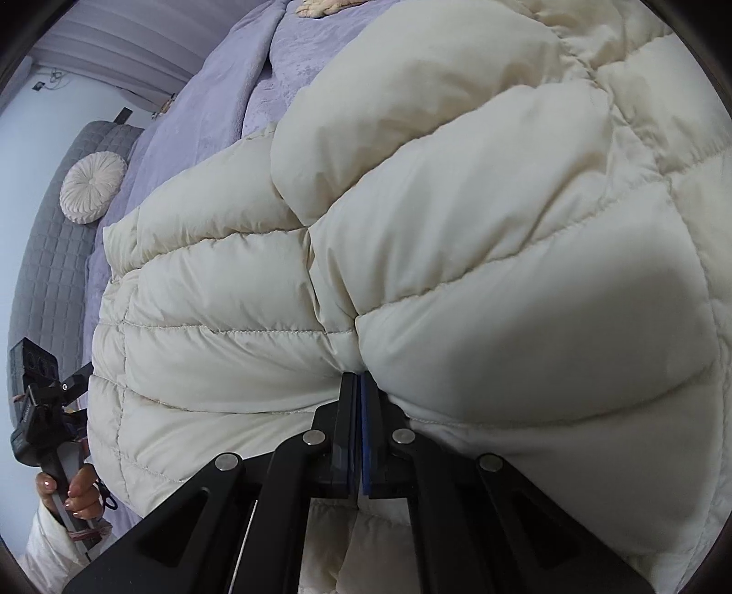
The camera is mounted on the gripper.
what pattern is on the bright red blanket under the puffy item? the blanket is purple, not red
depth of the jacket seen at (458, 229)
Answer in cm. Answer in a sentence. I'd say 6.7 centimetres.
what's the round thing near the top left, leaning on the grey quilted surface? a round pleated cushion
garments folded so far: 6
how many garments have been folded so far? 6 garments have been folded so far.
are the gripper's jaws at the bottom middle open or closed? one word closed
